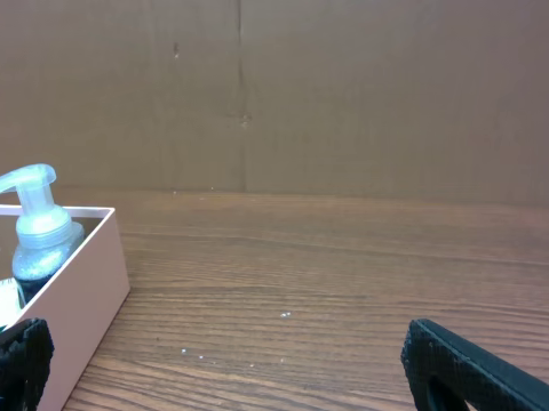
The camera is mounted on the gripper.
<question>Sideways adjustment for the bottle? [centimetres]</question>
<answer>Left 14.1cm.</answer>
